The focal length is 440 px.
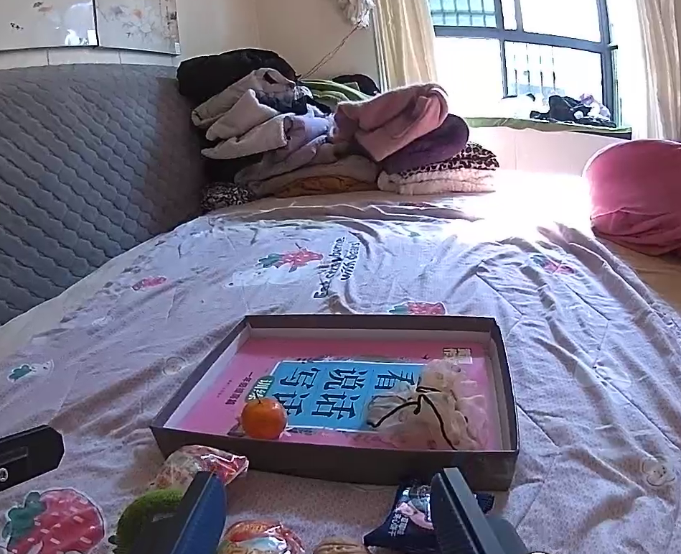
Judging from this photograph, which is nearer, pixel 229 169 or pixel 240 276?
pixel 240 276

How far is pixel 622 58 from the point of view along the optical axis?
2596 mm

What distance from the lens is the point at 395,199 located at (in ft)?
4.136

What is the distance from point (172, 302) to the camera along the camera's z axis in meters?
0.670

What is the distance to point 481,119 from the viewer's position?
2.764 meters

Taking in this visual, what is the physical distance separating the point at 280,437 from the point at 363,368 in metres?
0.129

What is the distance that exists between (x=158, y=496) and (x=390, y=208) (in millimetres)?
874

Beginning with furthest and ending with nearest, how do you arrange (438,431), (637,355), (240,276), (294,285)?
(240,276)
(294,285)
(637,355)
(438,431)

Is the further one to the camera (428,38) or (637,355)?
(428,38)

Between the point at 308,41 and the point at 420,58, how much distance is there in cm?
74.5

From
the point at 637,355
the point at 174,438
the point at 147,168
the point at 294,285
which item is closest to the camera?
the point at 174,438

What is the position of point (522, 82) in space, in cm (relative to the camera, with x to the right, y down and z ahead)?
(143.4, -162.6, 311.2)

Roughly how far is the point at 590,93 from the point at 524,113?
2.661ft

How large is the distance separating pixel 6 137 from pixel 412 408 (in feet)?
3.276

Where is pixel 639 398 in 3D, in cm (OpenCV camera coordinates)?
(29.6, 10.3, 34.9)

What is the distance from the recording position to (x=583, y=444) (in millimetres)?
303

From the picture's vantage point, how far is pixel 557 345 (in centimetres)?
45.5

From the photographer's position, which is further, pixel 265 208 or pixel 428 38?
pixel 428 38

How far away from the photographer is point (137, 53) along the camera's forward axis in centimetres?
151.5

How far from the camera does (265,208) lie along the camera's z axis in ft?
4.043

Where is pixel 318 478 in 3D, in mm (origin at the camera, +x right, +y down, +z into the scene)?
(-17, 153, 312)

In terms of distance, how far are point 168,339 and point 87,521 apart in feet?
1.025

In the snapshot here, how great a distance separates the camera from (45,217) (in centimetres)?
84.4
